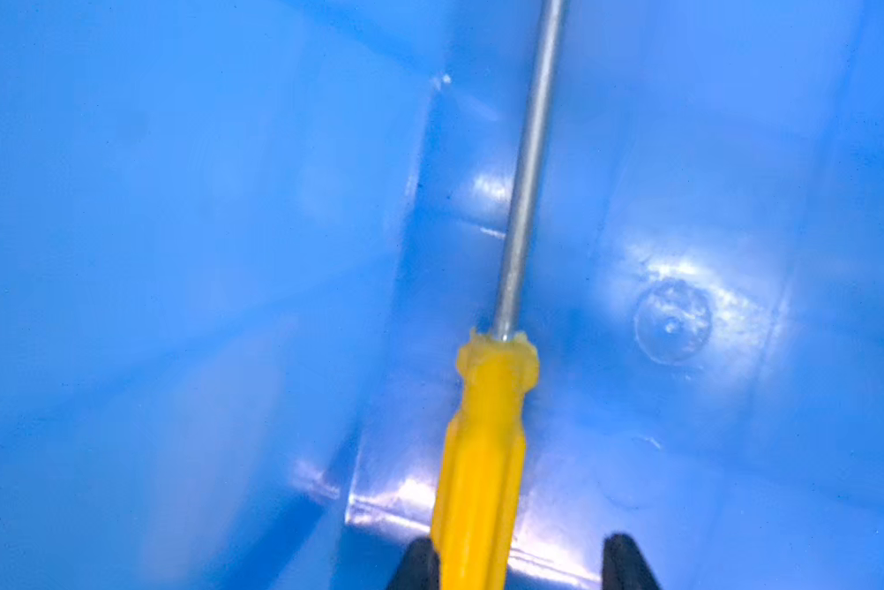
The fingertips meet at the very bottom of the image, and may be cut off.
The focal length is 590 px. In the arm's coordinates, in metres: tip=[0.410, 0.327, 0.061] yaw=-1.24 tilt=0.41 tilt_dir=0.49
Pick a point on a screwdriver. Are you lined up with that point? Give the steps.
Screwdriver: pixel (482, 503)
Going straight down, the gripper lands at: (490, 482)
Offset right in the picture: about -0.002 m
Offset up in the picture: about -0.005 m
Picture right, in the arm's axes = (cos(yaw), sin(yaw)) = (cos(-1.24), sin(-1.24)) = (0.325, -0.946)
Picture up, in the arm's axes = (-sin(yaw), cos(yaw)) = (0.946, 0.325)
Move = offset right * picture right + offset up * picture up = -0.002 * (0.325, -0.946) + (-0.005) * (0.946, 0.325) = (-0.005, 0.000) m
Goal = tip + move = (0.410, 0.327) + (-0.005, 0.000) = (0.405, 0.327) m
Distance to move = sqrt((-0.005)^2 + 0.000^2) = 0.005 m
Lined up (within 0.02 m)? 0.005 < 0.02, so yes
